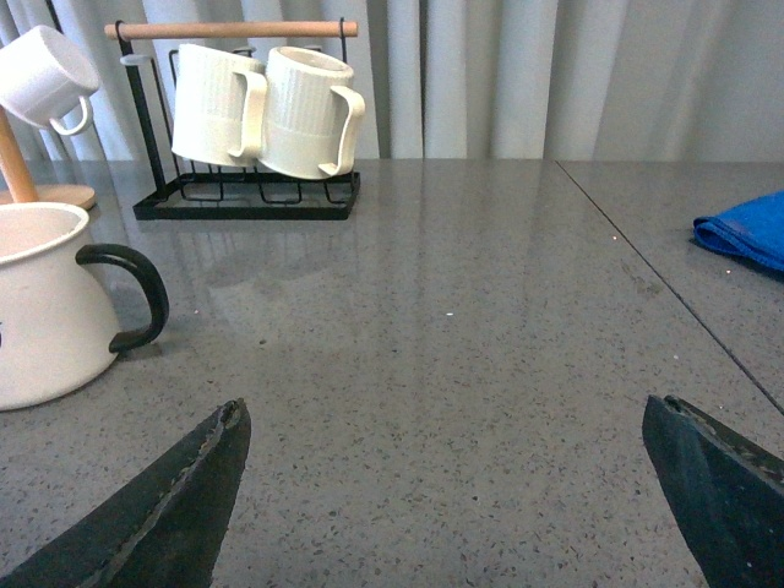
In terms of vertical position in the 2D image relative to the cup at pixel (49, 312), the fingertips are further down.
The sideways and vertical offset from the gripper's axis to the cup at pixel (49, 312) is 0.18 metres to the left and 0.06 metres down.
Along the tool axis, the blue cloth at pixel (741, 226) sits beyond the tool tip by 0.31 metres.
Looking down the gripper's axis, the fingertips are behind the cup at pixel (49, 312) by 0.13 metres.
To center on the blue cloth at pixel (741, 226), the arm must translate right.
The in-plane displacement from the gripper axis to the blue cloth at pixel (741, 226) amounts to 0.28 metres to the right and 0.08 metres down.
